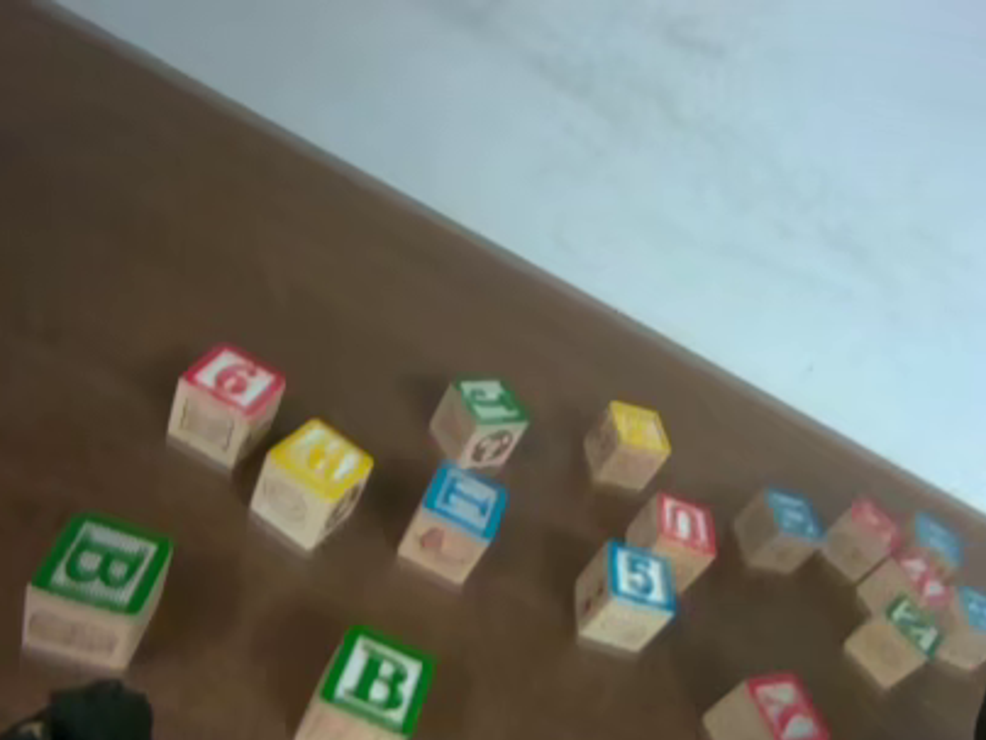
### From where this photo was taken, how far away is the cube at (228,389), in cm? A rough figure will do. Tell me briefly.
The cube at (228,389) has a depth from the camera of 30 cm.

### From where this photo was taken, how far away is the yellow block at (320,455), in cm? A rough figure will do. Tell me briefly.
The yellow block at (320,455) has a depth from the camera of 30 cm.

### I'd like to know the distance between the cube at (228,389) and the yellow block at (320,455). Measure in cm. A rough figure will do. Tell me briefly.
The distance of the cube at (228,389) from the yellow block at (320,455) is about 4 cm.

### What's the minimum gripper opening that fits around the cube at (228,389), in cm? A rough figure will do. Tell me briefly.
The span of the cube at (228,389) from edge to edge is 4 cm.

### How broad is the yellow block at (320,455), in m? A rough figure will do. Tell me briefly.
Measured across, the yellow block at (320,455) comes to 0.03 m.

